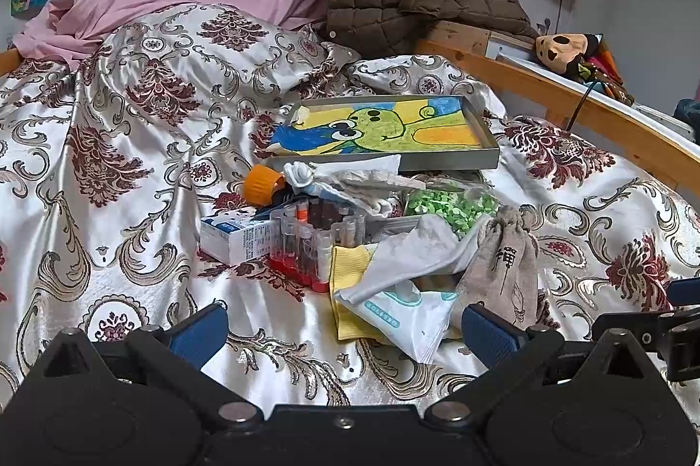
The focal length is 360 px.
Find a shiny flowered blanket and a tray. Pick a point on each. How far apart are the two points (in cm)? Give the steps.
Shiny flowered blanket: at (86, 180), depth ≈ 36.4 cm
Tray: at (428, 130), depth ≈ 65.5 cm
Gap across the image ≈ 48.9 cm
Depth gap = 65.5 - 36.4 = 29.1 cm
Straight-line distance = sqrt(gap across the image^2 + depth gap^2) = sqrt(48.9^2 + 29.1^2) = 56.9 cm
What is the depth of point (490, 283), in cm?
25.5
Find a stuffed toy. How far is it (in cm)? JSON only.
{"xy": [578, 57], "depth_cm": 67.2}
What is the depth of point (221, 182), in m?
0.491
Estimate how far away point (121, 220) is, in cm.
35.8
